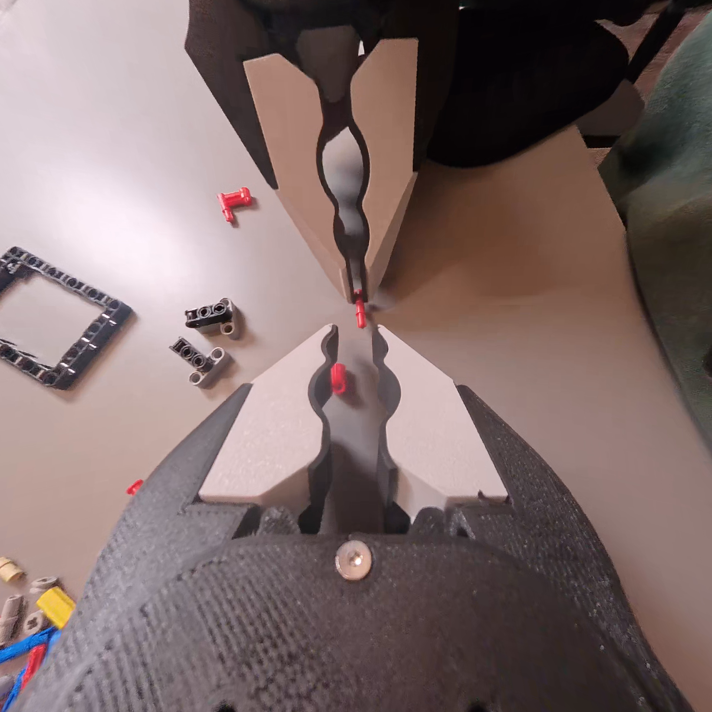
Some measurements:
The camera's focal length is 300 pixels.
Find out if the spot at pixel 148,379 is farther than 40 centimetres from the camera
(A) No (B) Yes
A
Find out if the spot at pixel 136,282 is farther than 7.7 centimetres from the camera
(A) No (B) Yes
B
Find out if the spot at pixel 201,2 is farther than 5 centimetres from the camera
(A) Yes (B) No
A
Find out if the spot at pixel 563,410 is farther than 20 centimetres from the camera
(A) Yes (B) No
B
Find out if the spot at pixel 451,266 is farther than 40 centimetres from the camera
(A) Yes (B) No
B
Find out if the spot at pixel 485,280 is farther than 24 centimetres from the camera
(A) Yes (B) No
B
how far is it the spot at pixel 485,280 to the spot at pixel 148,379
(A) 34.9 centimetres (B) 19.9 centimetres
B
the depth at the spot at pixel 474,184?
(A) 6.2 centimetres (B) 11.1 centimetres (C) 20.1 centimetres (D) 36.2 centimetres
C
